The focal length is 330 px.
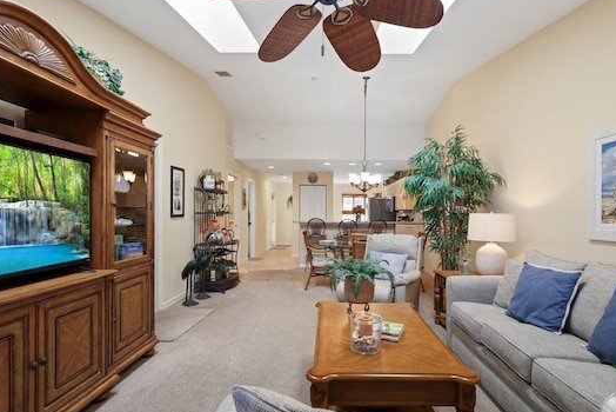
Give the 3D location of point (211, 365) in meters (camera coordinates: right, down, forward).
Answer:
(-0.75, 1.25, 2.61)

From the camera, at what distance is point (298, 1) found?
129 inches

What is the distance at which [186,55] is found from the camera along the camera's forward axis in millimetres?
4288

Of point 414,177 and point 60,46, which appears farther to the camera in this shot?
point 414,177

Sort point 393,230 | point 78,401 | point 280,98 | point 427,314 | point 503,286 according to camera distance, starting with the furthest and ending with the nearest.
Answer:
1. point 393,230
2. point 280,98
3. point 427,314
4. point 503,286
5. point 78,401

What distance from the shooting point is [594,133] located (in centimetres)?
244

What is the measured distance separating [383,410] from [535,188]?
2.57 m

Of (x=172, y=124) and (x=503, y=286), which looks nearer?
(x=503, y=286)

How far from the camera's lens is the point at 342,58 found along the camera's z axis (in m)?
2.33

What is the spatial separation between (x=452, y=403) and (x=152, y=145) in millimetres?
2824

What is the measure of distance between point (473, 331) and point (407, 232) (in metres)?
4.45

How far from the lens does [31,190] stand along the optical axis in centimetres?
194

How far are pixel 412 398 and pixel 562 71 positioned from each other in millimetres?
2977

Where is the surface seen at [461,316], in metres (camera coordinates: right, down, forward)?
(1.18, 0.85, 2.45)

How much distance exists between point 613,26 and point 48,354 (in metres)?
4.17

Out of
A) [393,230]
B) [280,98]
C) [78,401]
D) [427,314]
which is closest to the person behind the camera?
[78,401]

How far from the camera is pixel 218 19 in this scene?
387 centimetres

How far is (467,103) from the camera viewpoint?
179 inches

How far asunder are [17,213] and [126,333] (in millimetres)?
1105

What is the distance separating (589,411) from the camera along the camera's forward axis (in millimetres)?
1243

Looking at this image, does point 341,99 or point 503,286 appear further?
point 341,99

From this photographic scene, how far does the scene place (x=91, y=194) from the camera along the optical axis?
2.33m

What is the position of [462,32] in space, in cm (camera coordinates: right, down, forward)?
(160, -178, 340)
